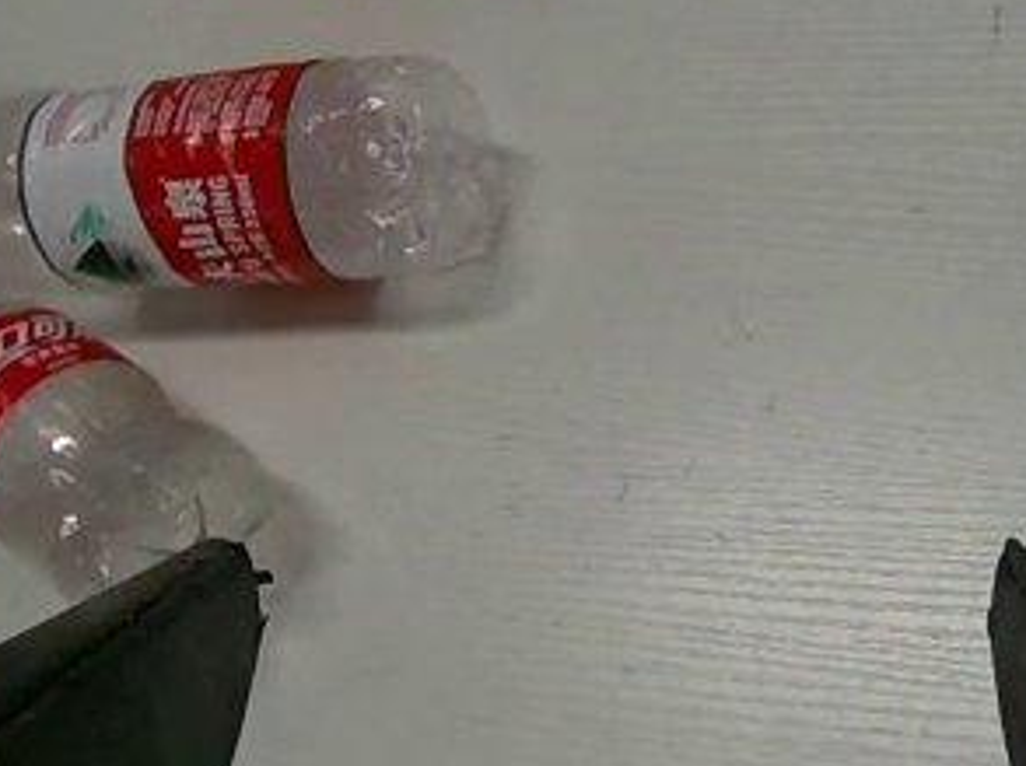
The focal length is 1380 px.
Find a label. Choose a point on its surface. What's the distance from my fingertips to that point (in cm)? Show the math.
Where the fingertips would meet: at (622, 575), depth ≈ 14.9 cm
Label: at (155, 183), depth ≈ 38.6 cm
Forward = object depth - fingertip depth = 38.6 - 14.9 = 23.7 cm
Right of the fingertips ≈ -14.2 cm
Down from the fingertips ≈ -8.4 cm
Straight-line distance = √(forward² + right² + down²) = √(23.7² + (-14.2)² + (-8.4)²) = 28.9 cm
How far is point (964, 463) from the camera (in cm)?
35.3
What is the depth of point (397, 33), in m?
0.46
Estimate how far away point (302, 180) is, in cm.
37.5
